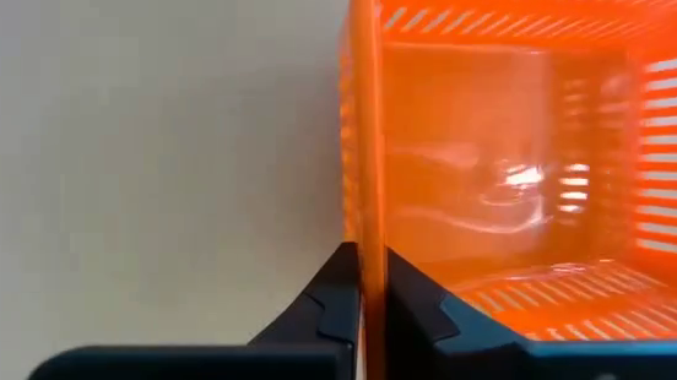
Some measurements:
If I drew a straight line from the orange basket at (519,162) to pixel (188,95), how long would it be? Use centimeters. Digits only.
12.8
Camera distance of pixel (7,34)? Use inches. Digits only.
4.6
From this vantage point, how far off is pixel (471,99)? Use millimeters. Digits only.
158
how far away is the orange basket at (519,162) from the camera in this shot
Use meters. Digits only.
0.165
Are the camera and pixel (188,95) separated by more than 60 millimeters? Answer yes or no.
Yes.
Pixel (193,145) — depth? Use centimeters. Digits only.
13.0
